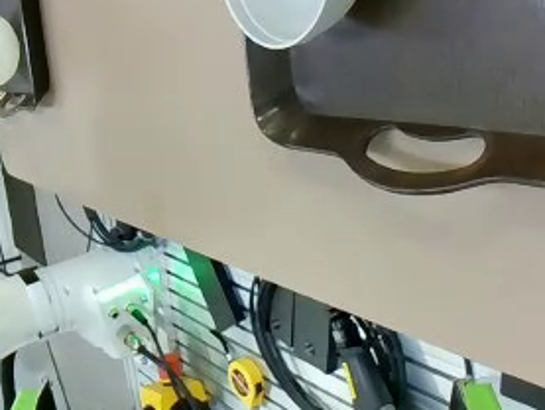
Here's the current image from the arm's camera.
In camera coordinates, pixel column 341, row 363 has a depth of 77 centimeters.
In camera coordinates, pixel column 536, row 188 has a depth of 35 centimeters.
In camera coordinates, pixel column 132, row 180 has a depth of 75 centimeters.
In camera coordinates, pixel column 359, row 101 has a depth of 44 centimeters.
